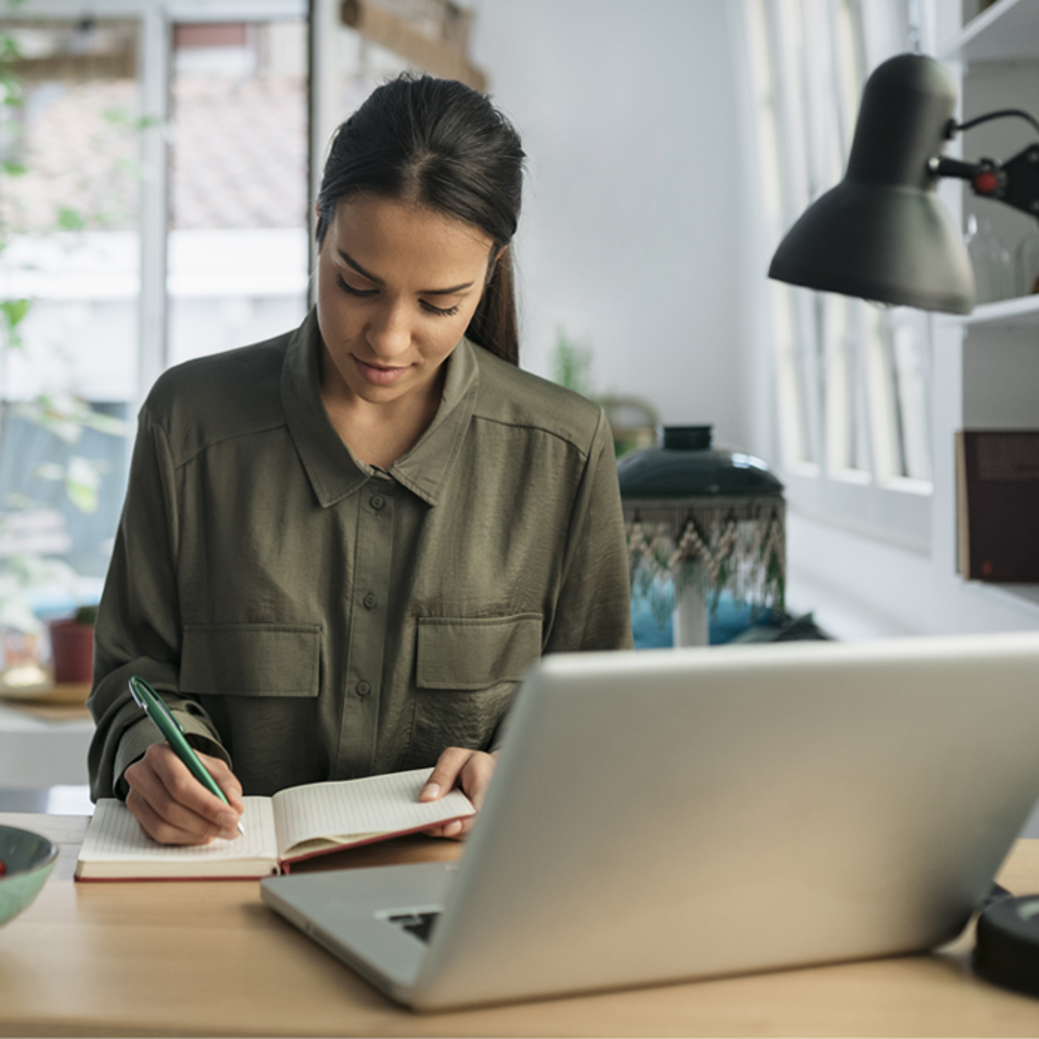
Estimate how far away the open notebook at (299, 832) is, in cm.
111.5
